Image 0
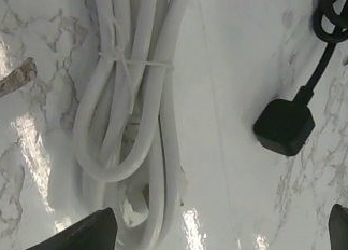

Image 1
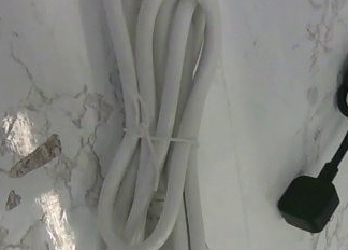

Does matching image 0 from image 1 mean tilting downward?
Yes.

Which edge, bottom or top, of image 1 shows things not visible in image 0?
Top.

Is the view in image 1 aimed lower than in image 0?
No.

